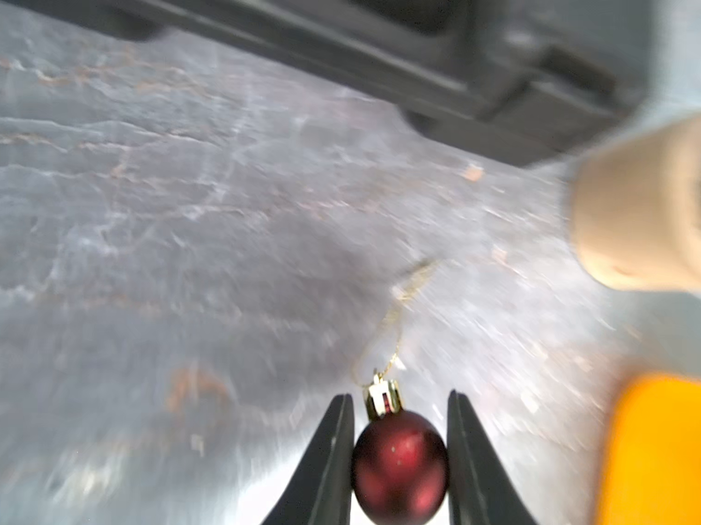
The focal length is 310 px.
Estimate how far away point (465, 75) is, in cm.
9.4
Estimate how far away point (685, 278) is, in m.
0.138
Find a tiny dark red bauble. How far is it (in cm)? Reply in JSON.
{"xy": [399, 455], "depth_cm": 7.8}
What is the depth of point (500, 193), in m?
0.154
